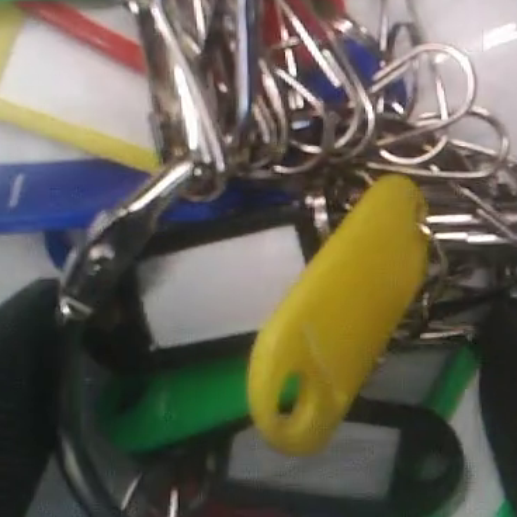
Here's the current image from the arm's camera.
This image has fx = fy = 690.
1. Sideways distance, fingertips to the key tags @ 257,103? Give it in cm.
0.3 cm to the left.
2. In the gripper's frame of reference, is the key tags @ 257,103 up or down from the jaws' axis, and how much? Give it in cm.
4.3 cm up.
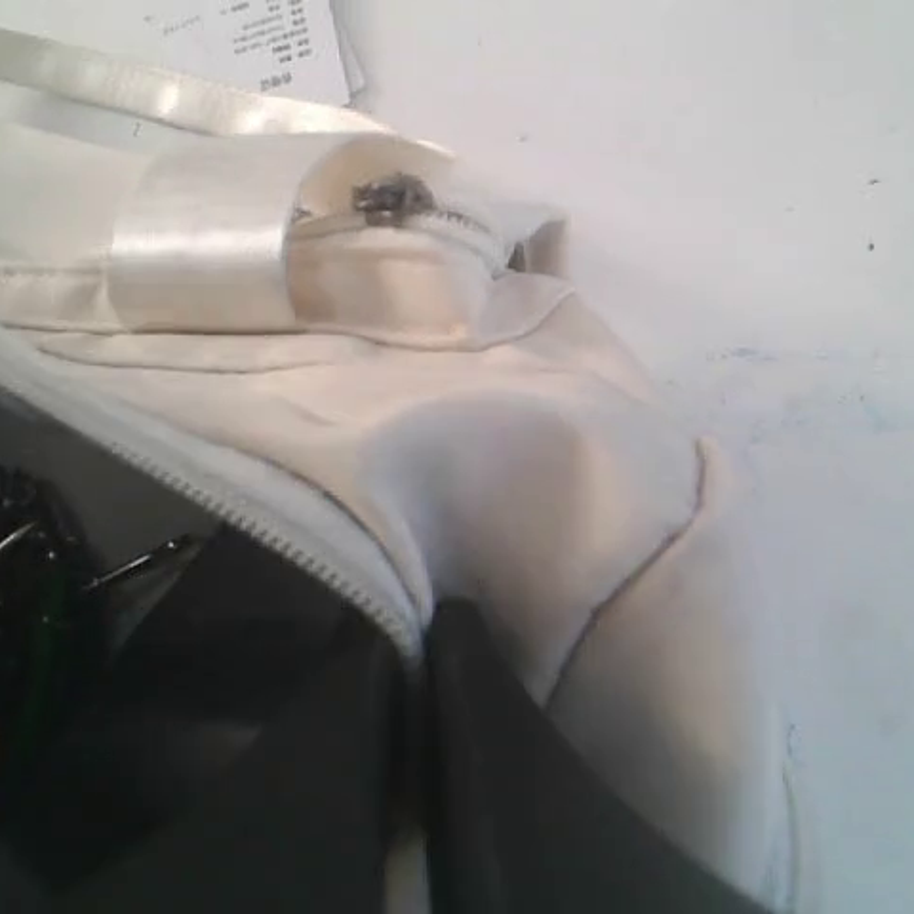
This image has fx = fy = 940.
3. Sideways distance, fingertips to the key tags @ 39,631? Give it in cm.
9.2 cm to the left.
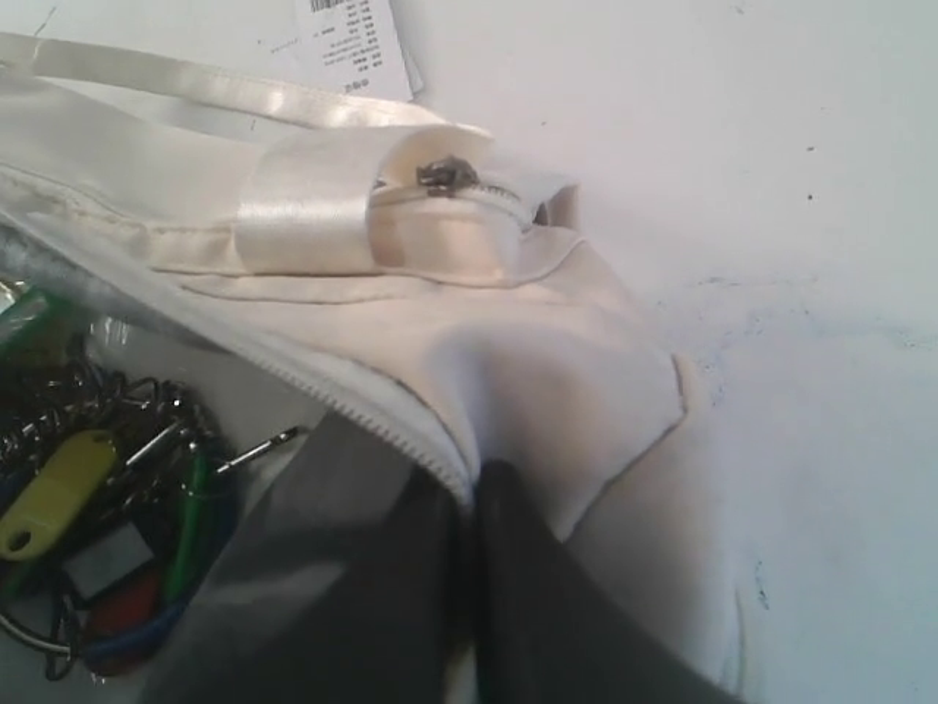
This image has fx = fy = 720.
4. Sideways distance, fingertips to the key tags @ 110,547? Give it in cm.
11.5 cm to the left.
